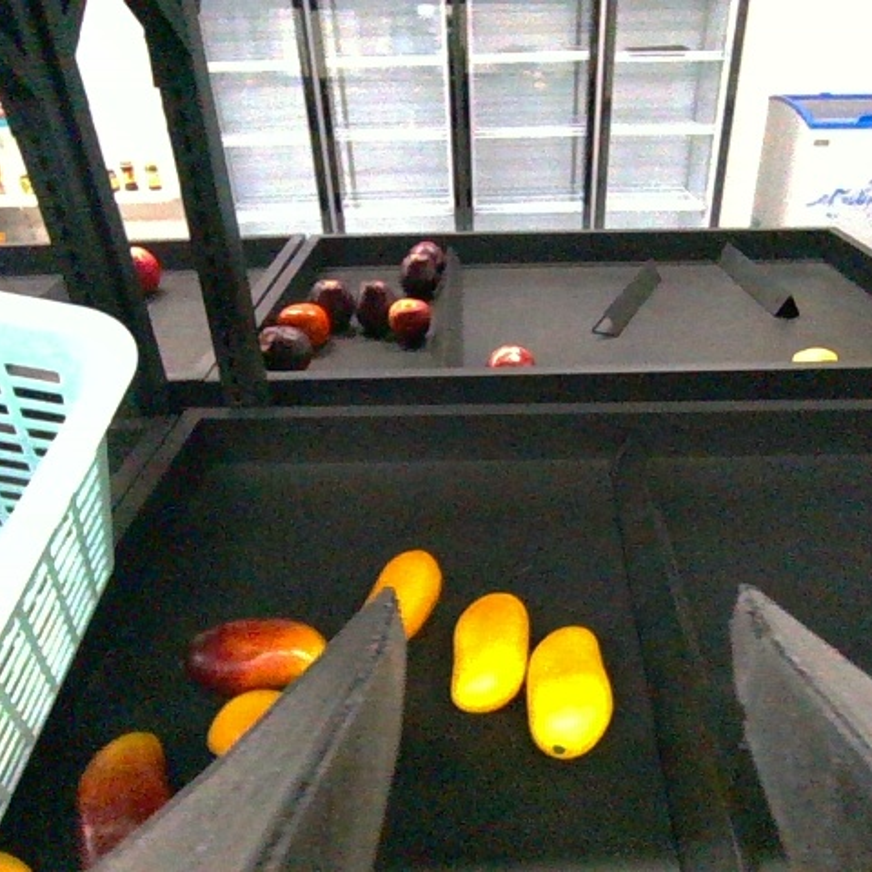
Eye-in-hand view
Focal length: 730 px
Operator: The basket at (19, 376) sits on which side of the fingers, left or right?
Robot: Relative to the gripper, the basket at (19, 376) is on the left.
Operator: How far ahead along the tool axis is the basket at (19, 376) from the TCP?
Robot: The fingertips would draw even with the basket at (19, 376) after a forward move of 249 mm.
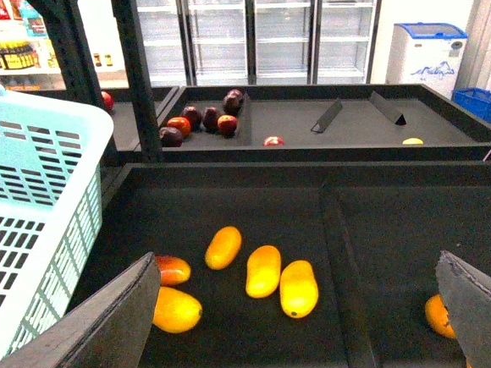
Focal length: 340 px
Operator: The basket at (49, 141) sits on which side of the fingers, left or right?
Robot: Relative to the gripper, the basket at (49, 141) is on the left.
Operator: How far ahead along the tool axis is the basket at (49, 141) from the TCP?
Robot: The fingertips would draw even with the basket at (49, 141) after a forward move of 289 mm.
